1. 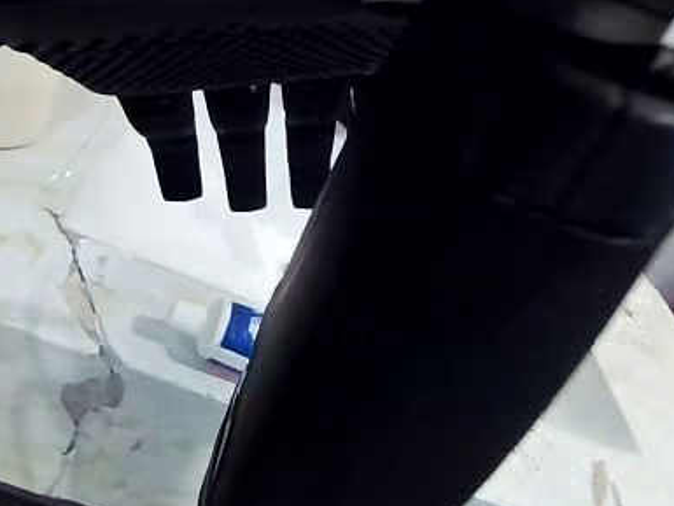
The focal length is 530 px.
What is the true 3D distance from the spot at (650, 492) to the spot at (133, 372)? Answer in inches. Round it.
15
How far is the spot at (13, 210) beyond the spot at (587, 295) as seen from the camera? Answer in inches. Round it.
10
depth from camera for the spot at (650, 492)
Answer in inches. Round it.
16
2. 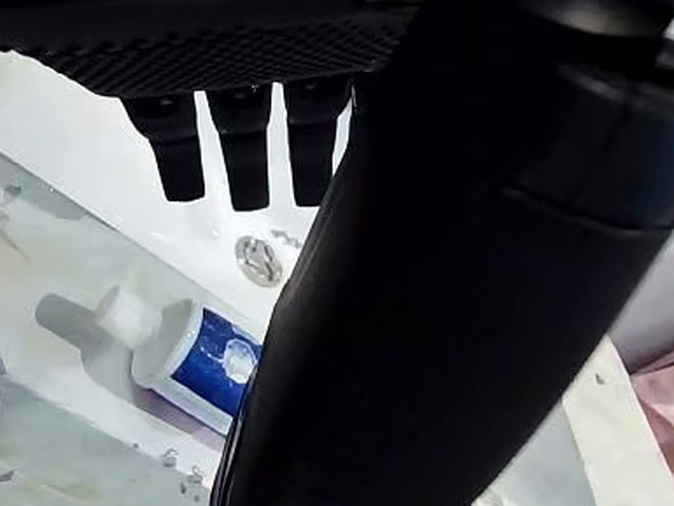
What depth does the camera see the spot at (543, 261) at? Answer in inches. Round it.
2
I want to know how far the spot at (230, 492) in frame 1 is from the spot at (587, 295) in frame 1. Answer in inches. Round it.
2
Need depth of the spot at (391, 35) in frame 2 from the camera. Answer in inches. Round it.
3
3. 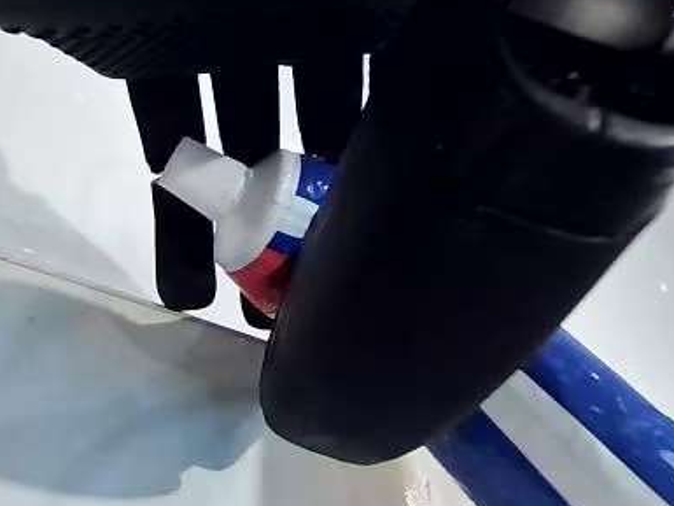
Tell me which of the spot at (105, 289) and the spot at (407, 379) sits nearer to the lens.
spot at (407, 379)
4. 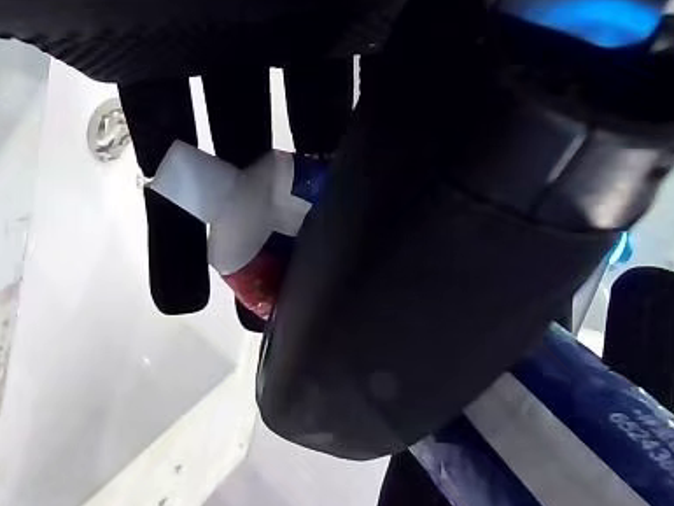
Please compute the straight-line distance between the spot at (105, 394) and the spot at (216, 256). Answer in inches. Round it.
16
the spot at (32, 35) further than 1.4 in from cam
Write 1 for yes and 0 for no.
1
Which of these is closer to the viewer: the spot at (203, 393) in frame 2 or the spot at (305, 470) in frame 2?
spot at (305, 470) in frame 2
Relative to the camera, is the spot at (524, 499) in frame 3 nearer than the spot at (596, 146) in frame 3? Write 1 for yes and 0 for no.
0
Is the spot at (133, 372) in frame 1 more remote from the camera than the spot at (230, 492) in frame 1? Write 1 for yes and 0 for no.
1
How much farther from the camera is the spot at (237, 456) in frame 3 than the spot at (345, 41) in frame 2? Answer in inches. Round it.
2
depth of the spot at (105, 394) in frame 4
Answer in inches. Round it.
18
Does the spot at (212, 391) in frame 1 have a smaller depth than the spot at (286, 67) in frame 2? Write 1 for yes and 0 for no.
0
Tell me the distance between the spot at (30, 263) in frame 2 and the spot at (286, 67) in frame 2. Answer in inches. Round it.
6
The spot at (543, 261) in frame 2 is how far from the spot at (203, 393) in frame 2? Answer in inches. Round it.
7
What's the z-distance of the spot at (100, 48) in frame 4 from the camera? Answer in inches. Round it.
3
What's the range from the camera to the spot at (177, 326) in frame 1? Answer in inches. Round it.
12
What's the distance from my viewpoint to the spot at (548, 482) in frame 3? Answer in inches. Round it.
3
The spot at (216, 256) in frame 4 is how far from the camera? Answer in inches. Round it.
4
